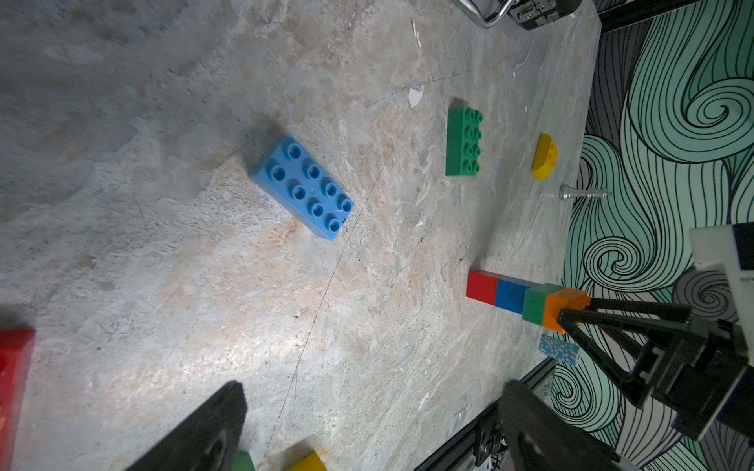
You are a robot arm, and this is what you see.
Check the length of the light blue brick at column 289, row 175. In metres, please. Format: JSON

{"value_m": 0.065}

Can I get the width of the light blue brick at column 289, row 175 in metres? Format: JSON

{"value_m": 0.033}

